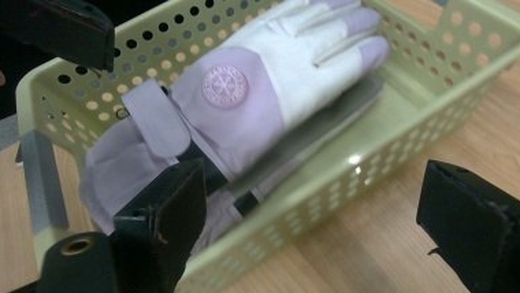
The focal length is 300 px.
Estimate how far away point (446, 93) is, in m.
0.157
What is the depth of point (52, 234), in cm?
15.9
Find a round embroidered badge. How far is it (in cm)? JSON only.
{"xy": [223, 80], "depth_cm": 19.4}
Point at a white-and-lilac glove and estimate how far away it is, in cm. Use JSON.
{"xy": [299, 55], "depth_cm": 20.1}
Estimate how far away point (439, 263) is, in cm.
19.2
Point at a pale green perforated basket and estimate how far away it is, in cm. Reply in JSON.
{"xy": [449, 59], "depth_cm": 22.4}
